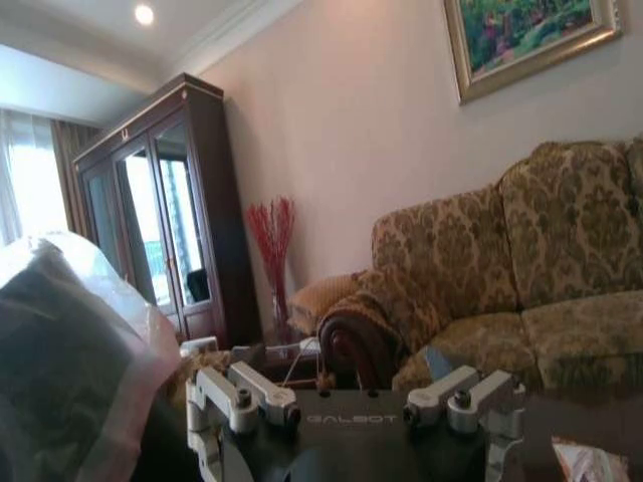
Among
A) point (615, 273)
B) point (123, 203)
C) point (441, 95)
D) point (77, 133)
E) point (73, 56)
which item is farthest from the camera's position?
point (77, 133)

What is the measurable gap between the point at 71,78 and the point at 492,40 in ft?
9.699

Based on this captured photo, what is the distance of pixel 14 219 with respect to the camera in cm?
265.9

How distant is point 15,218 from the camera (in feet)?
8.745

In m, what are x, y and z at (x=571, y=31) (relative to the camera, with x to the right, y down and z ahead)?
(1.332, -0.859, 1.747)

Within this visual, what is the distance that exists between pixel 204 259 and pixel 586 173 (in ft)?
7.636

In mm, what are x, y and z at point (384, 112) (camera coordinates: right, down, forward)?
(405, -665, 2203)

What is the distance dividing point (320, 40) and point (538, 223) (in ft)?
5.505

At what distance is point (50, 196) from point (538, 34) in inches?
151.26

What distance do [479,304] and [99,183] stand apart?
312.5cm

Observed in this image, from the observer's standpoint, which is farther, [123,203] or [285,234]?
[123,203]

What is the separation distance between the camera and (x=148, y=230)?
105.32 inches

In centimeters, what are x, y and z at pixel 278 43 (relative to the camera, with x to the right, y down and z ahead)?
(-35.3, -116.4, 252.1)

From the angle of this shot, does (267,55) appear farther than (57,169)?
No

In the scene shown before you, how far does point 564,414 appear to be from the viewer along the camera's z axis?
2.155 feet

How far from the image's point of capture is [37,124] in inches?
112.87

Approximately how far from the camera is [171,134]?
8.073ft

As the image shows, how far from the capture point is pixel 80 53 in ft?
7.945

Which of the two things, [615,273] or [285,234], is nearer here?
[615,273]

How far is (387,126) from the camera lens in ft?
7.215

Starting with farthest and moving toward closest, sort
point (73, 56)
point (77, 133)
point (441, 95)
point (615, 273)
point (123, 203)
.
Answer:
point (77, 133) > point (123, 203) > point (73, 56) > point (441, 95) > point (615, 273)

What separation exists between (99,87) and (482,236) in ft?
9.770

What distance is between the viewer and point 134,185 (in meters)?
2.726
